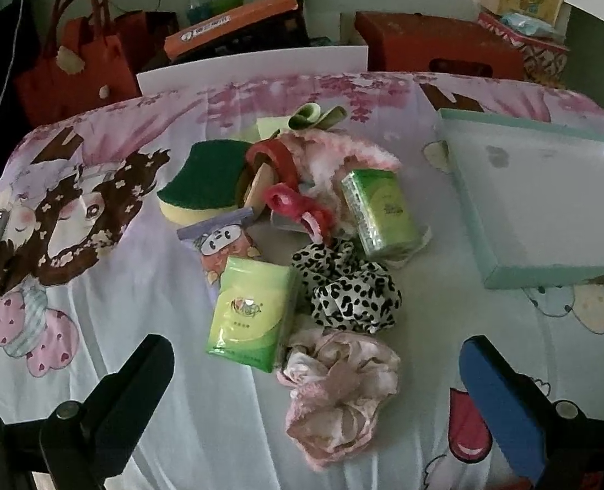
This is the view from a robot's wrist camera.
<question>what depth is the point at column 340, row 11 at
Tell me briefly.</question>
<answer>The distance from the camera to the point at column 340, row 11 is 682mm.</answer>
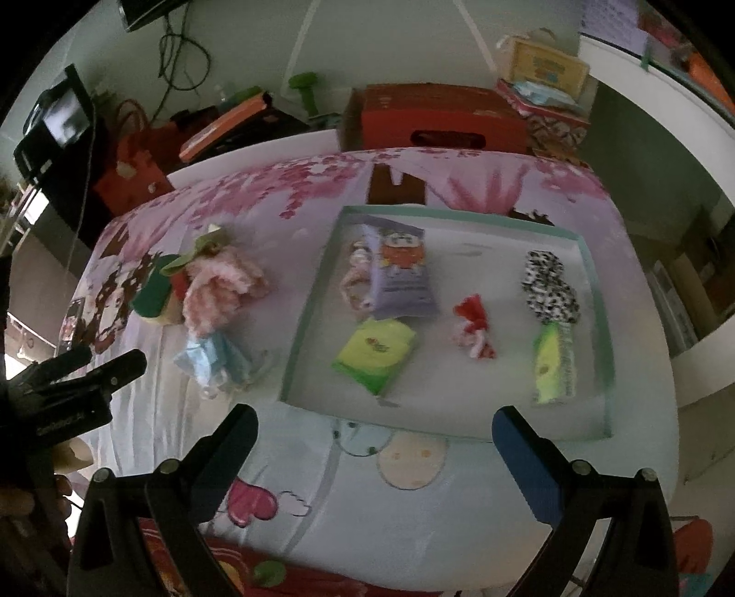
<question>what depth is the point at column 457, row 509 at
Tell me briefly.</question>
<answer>The distance from the camera to the point at column 457, row 509 is 185mm.</answer>
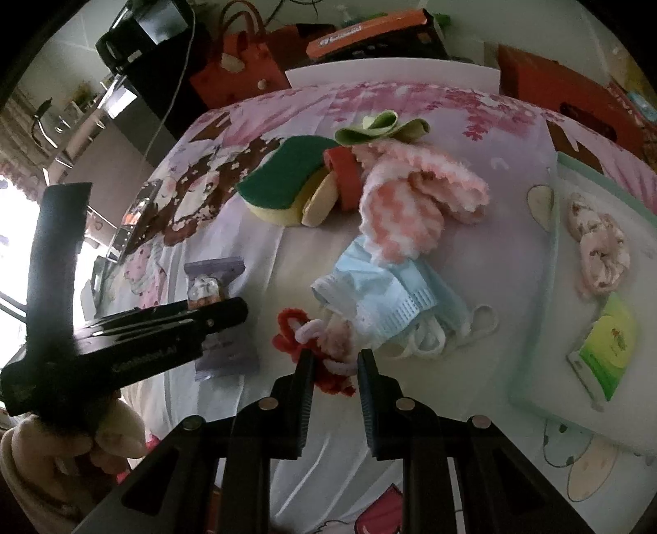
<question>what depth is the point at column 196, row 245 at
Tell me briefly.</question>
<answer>The distance from the camera to the point at column 196, row 245 is 248mm.</answer>
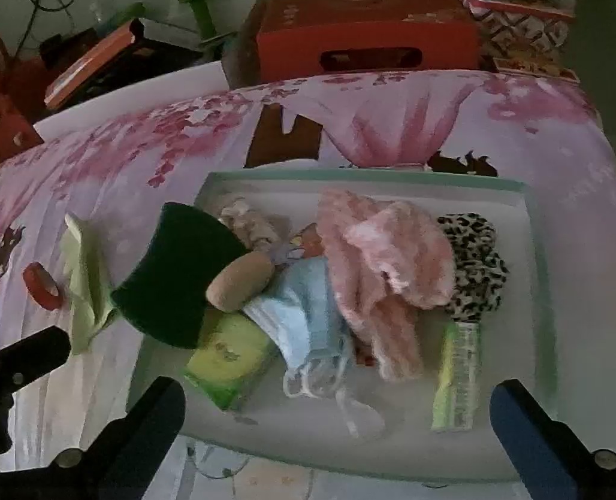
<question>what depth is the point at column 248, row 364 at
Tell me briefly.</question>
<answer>The distance from the camera to the point at column 248, row 364 is 237mm.</answer>
